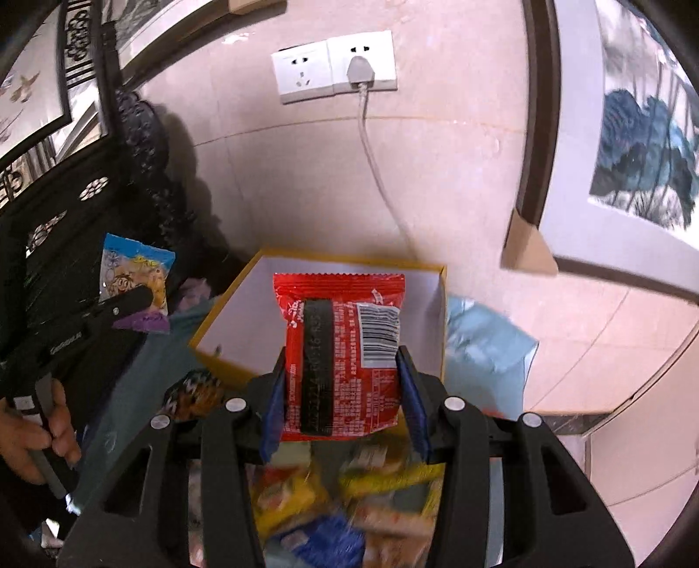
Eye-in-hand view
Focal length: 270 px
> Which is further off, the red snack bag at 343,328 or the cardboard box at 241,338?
The cardboard box.
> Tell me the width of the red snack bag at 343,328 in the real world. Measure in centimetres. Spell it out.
Four centimetres.
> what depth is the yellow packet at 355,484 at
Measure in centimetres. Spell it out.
Twenty-four centimetres.
